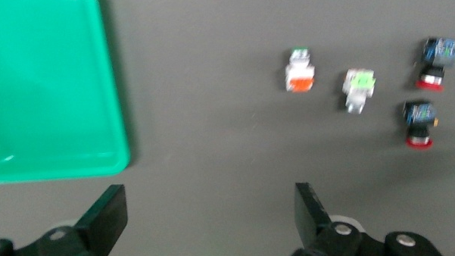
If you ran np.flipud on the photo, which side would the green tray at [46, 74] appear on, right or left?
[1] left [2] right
[1]
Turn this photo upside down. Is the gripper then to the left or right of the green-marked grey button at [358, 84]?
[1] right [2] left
[1]
